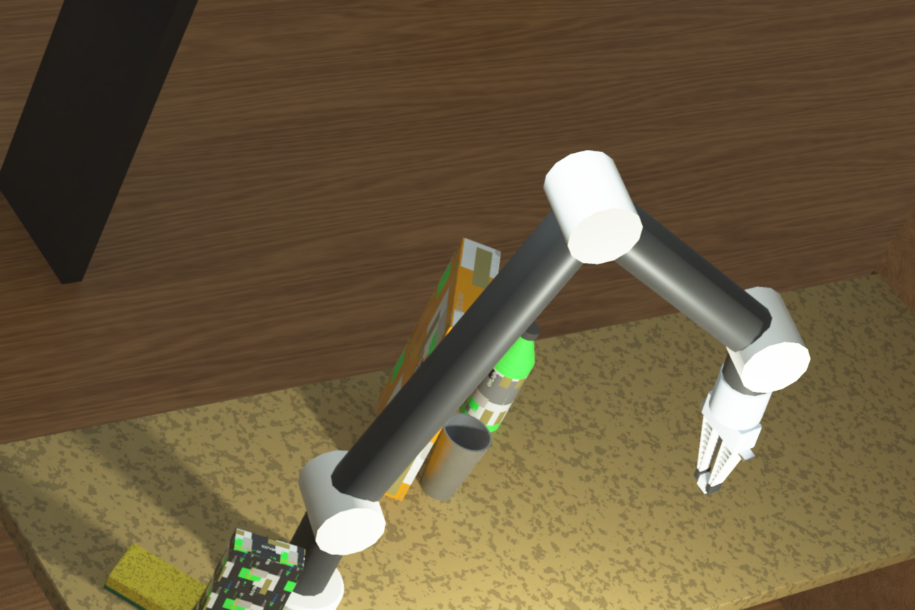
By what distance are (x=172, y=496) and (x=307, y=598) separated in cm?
23.8

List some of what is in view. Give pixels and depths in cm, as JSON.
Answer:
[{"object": "sponge", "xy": [153, 583], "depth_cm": 339.1}]

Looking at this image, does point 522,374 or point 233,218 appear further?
point 233,218

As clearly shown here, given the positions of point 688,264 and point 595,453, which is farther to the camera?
point 595,453

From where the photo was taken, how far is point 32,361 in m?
4.561

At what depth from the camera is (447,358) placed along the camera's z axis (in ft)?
10.623

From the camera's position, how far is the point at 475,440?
12.238ft

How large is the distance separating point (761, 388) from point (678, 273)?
0.240 metres

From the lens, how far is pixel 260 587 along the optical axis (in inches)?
130.60

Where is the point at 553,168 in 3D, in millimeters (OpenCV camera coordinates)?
(111, -157, 3136)

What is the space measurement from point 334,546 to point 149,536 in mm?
262

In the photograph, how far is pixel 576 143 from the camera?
18.551 feet

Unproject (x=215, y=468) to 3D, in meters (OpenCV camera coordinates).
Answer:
(-0.322, 0.218, 3.620)

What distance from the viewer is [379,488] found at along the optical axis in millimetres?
3347

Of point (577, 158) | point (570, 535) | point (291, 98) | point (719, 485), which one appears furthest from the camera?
point (291, 98)

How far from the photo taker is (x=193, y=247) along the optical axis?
194.35 inches

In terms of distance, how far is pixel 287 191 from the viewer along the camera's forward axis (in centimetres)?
516.3

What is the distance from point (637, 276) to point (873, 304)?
4.543 feet
